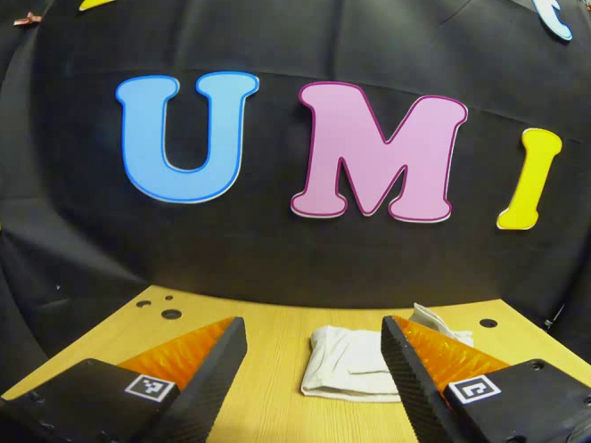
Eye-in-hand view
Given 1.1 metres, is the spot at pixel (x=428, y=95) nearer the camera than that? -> yes
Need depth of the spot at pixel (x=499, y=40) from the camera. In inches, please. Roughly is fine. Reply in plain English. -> Relative to the camera, the spot at pixel (x=499, y=40) sits at a depth of 16 inches.
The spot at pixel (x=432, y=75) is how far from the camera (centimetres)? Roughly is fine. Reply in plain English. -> The spot at pixel (x=432, y=75) sits 47 centimetres from the camera.
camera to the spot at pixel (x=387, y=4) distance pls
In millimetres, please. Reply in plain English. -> From the viewpoint of this photo, the spot at pixel (x=387, y=4) is 408 millimetres away.
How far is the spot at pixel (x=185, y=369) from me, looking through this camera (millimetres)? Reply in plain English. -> The distance from the camera to the spot at pixel (x=185, y=369) is 95 millimetres.
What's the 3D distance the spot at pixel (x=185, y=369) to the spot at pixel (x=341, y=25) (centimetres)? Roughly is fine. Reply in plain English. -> A string stretched from the spot at pixel (x=185, y=369) to the spot at pixel (x=341, y=25) would measure 64 centimetres.
